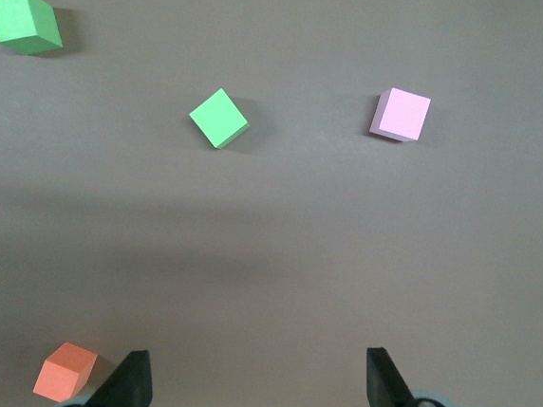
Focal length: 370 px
Operator: If something were placed exactly halfway between the pink block seen at (401,111) and the green block seen at (21,19), would it appear to the right of the pink block seen at (401,111)? Answer in JSON.
Robot: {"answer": "no"}
Operator: If a gradient fades the image to black at its top edge, which of the green block seen at (21,19) or the red block seen at (65,370) would be dimmed more? Answer in JSON.
Robot: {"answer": "the green block"}
Operator: Is the red block seen at (65,370) closer to the image's left edge than to its right edge? Answer in JSON.
Robot: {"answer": "yes"}
Operator: Suppose you tipped the photo onto its side so its top edge faced right. Which of the green block seen at (21,19) or the red block seen at (65,370) would sit nearer the left edge? Answer in JSON.
Robot: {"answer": "the red block"}
